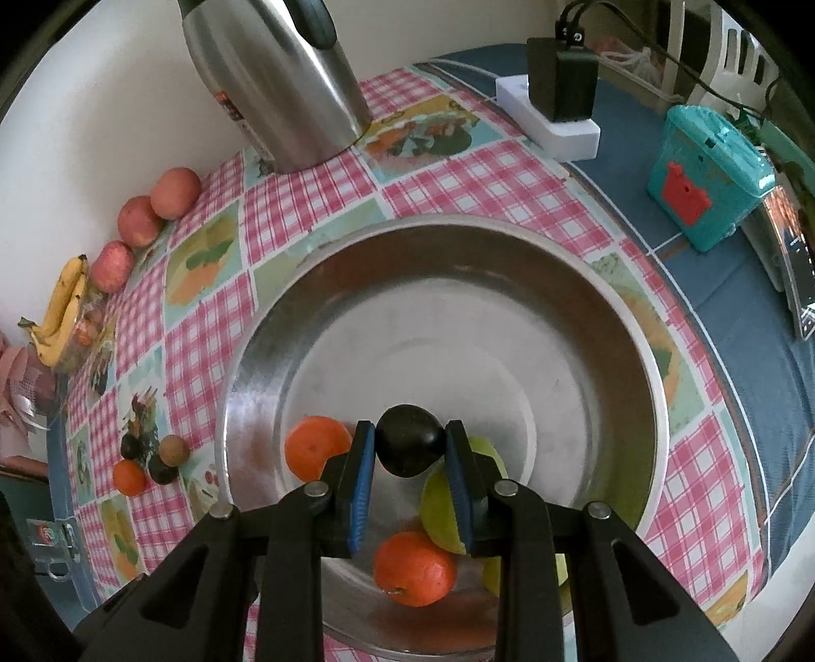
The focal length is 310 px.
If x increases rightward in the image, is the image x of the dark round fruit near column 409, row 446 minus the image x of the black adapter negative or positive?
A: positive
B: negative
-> B
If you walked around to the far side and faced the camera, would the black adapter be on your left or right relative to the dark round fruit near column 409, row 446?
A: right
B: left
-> B
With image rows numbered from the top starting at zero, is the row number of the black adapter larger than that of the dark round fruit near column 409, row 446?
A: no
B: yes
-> A
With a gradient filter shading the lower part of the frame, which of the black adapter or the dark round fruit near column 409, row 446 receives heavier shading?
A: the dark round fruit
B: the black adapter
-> A
